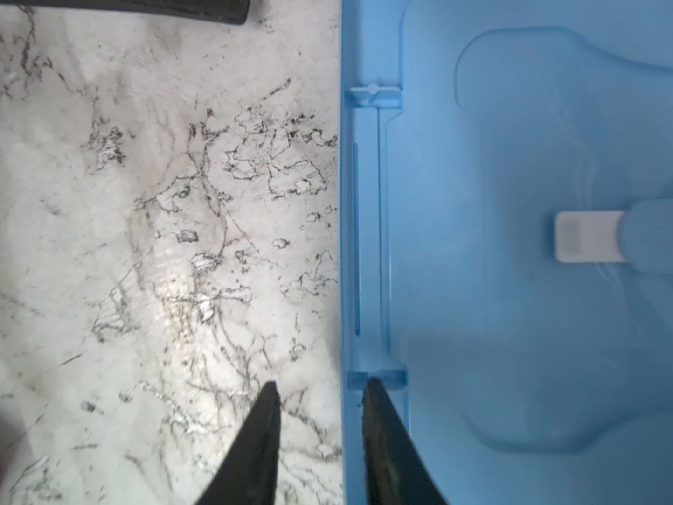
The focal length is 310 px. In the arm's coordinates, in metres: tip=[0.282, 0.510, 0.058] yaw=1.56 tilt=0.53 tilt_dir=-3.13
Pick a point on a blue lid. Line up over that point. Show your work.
Blue lid: pixel (558, 98)
Spot straight below the gripper: (312, 355)
Error right in the image ≈ 0.098 m
Error up in the image ≈ 0.098 m
Image right, in the arm's axes = (cos(yaw), sin(yaw)) = (cos(1.56), sin(1.56)) = (0.011, 1.000)
Image up, in the arm's axes = (-sin(yaw), cos(yaw)) = (-1.000, 0.011)
Move = error right · image right + error up · image up = 0.098 · (0.011, 1.000) + 0.098 · (-1.000, 0.011) = (-0.097, 0.099) m
Target = tip + move = (0.282, 0.510) + (-0.097, 0.099) = (0.185, 0.609) m
Distance to move = √((-0.097)² + 0.099²) = 0.139 m
Lined up to begin with (within 0.02 m)? 0.139 ≥ 0.02, so no
